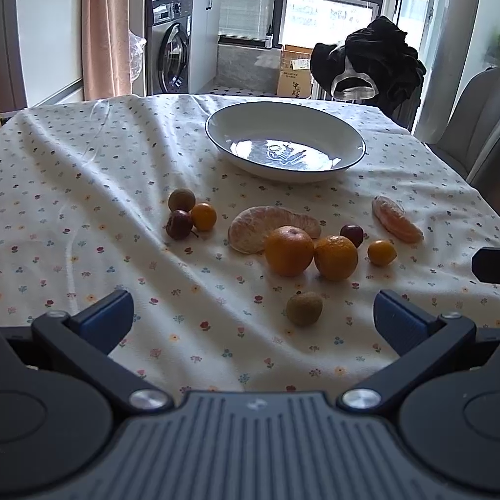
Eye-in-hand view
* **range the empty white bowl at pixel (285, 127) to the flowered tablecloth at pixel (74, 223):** 0.328 m.
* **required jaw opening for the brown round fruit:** 0.029 m.
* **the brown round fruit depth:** 0.266 m.
